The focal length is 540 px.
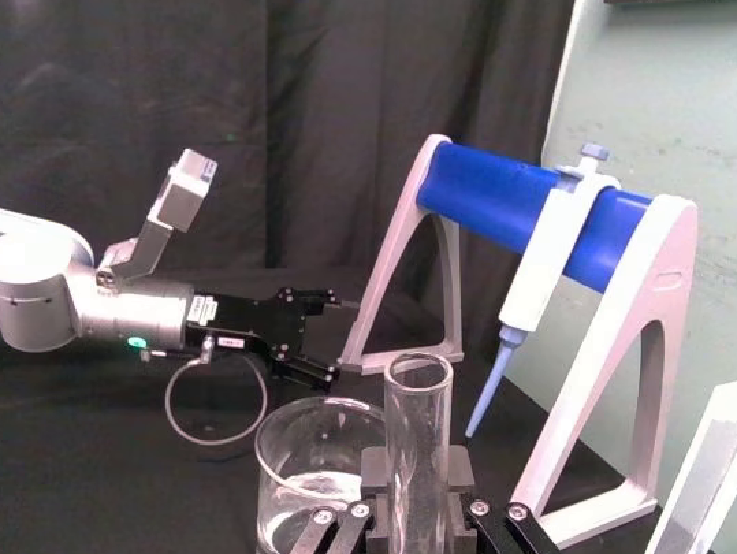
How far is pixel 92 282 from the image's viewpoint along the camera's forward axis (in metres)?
0.420

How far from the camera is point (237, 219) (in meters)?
0.873

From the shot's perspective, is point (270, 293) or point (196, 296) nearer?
point (196, 296)

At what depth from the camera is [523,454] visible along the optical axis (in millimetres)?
531

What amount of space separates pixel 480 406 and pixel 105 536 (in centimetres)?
29.2

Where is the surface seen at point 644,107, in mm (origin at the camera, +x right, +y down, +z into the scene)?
(416, -255, 806)

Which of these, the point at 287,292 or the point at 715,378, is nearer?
the point at 287,292

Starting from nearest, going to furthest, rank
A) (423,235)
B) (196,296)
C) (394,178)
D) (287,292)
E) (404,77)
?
(196,296), (287,292), (404,77), (394,178), (423,235)

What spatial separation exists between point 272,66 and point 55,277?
0.518m

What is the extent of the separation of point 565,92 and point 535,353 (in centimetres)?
48.7

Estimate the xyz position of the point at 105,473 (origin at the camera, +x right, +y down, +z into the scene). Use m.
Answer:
(-0.214, 0.161, 0.435)

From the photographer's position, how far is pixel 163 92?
0.765 metres

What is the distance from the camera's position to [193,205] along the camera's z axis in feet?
1.188

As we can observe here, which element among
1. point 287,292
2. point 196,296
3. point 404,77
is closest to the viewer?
point 196,296

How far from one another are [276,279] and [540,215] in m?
0.562

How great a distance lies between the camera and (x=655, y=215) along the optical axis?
13.36 inches

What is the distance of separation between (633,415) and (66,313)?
2.691 ft

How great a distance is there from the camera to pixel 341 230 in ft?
3.112

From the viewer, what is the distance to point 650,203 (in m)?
0.353

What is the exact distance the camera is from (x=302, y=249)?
3.088ft

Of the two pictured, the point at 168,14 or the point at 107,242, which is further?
the point at 107,242

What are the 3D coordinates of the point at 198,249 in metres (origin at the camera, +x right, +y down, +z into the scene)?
(-0.274, -0.044, 0.873)

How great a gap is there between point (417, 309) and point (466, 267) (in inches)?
9.35
